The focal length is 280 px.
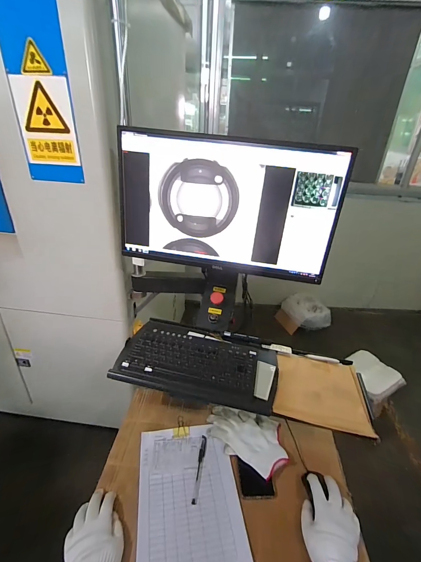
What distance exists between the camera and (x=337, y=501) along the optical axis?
1.850 ft

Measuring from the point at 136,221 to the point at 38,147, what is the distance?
33.2 cm

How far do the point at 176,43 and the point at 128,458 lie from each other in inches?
61.75

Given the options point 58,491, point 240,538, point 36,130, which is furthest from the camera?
point 58,491

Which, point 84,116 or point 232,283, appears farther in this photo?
point 232,283

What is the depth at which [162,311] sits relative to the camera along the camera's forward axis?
5.396 ft

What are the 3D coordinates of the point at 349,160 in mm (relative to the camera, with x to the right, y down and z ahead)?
(303, -262, 606)

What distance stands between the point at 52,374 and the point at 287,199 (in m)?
1.250

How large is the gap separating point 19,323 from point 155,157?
0.940m

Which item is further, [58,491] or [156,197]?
[58,491]

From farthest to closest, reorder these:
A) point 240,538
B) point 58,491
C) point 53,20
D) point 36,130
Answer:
point 58,491
point 36,130
point 53,20
point 240,538

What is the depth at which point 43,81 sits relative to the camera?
0.670 m

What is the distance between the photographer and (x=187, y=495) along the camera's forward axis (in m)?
0.602

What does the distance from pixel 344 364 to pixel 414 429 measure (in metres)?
1.611

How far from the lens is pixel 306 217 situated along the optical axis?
2.201ft

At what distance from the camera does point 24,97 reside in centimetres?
69.5

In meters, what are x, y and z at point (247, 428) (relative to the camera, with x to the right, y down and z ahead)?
(0.095, 0.375, 0.706)

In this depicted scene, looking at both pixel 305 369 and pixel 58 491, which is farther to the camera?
pixel 58 491

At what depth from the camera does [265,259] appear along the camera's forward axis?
728mm

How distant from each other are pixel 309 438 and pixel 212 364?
33.2 centimetres

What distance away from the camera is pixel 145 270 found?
0.954 metres

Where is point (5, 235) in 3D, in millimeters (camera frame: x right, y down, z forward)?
(-734, -162, 994)

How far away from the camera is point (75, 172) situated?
0.757m
